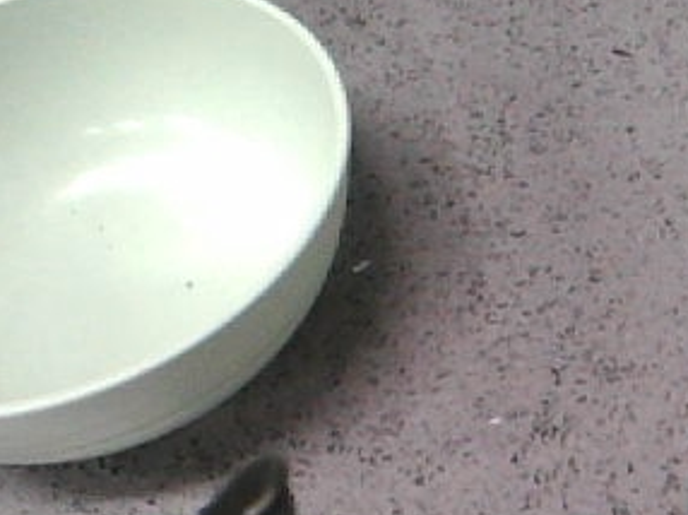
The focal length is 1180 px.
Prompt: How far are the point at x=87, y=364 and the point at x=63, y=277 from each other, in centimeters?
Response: 3.2 cm.

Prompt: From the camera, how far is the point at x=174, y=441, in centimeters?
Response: 29.0 cm.

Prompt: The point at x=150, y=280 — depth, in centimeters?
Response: 32.1 cm.

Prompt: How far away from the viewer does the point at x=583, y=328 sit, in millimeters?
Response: 287 mm.

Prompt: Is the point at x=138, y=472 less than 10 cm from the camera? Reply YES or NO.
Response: NO.

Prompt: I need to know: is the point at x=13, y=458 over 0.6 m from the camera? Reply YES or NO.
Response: NO.

